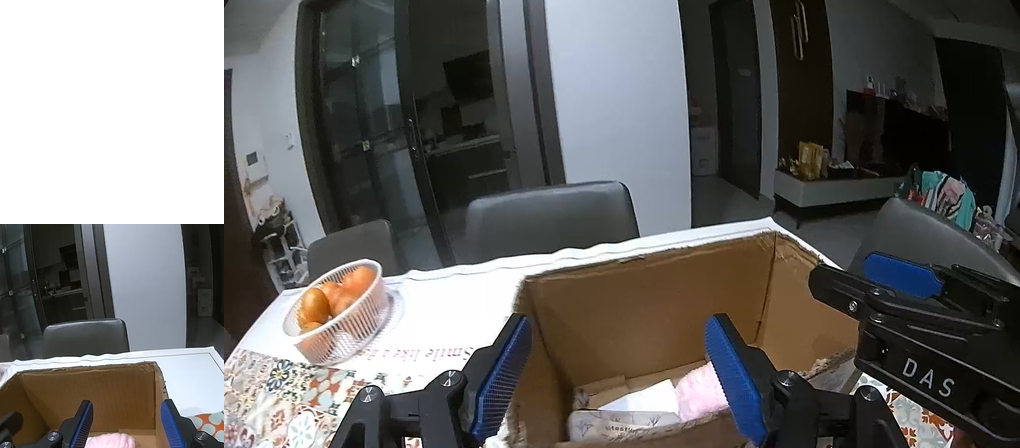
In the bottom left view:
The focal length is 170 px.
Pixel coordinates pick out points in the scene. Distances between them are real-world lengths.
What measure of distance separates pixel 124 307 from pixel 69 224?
277.5cm

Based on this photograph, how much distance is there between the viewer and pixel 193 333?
2459mm

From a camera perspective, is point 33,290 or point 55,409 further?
point 33,290

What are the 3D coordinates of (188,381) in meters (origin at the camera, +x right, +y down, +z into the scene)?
(0.191, 0.110, 0.383)

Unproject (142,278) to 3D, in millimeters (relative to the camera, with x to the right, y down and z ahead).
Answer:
(227, -443, 1231)

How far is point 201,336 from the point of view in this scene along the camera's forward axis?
91.26 inches

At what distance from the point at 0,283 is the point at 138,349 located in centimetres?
164.5

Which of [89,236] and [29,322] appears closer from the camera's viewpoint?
[89,236]

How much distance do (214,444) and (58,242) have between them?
3.809 meters

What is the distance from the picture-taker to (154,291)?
4.114 feet

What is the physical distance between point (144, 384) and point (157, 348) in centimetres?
125.5

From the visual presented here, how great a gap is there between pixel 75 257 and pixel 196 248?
8.209ft

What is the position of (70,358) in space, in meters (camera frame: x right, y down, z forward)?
(-0.153, 0.079, 0.605)

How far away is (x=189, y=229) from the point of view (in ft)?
9.157

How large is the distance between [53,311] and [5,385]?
11.400ft

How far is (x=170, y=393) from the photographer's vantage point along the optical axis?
0.355 meters

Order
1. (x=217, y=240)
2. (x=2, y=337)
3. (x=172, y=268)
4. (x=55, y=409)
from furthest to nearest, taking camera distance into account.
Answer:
(x=217, y=240) → (x=172, y=268) → (x=2, y=337) → (x=55, y=409)

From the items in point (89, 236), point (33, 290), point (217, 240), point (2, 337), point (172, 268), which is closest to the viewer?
point (2, 337)

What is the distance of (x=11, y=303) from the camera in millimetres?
1602

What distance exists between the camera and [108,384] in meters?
0.232

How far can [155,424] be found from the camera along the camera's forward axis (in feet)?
0.840

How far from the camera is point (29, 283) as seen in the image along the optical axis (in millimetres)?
1492

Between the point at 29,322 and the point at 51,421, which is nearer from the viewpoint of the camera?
the point at 51,421
